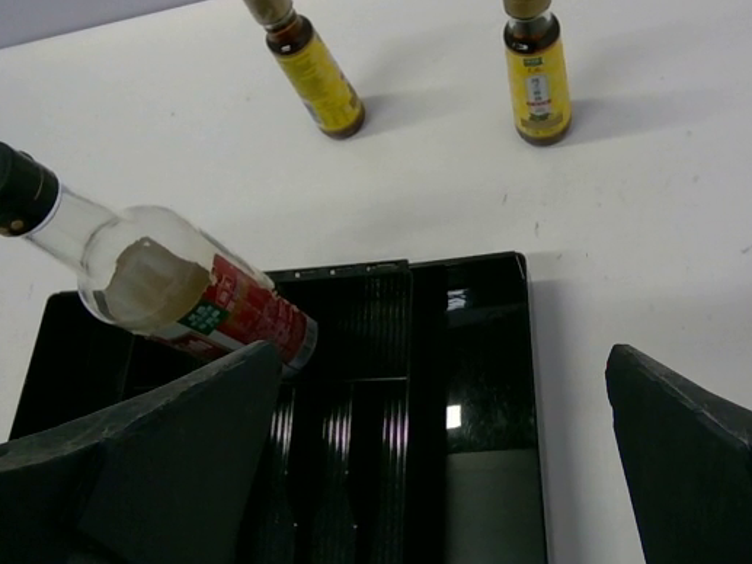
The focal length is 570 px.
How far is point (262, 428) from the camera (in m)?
0.138
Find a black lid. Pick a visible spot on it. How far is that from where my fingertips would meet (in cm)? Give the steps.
Where the fingertips would meet: at (440, 356), depth: about 14.9 cm
Black lid: at (21, 189), depth: about 20.9 cm
Ahead = object depth - fingertip depth = 20.9 - 14.9 = 6.0 cm
Right of the fingertips: about -15.7 cm
Down from the fingertips: about -5.4 cm
Total distance = sqrt(ahead^2 + right^2 + down^2) = sqrt(6.0^2 + (-15.7)^2 + (-5.4)^2) = 17.7 cm
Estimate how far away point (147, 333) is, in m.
0.283
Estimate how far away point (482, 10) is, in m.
0.516
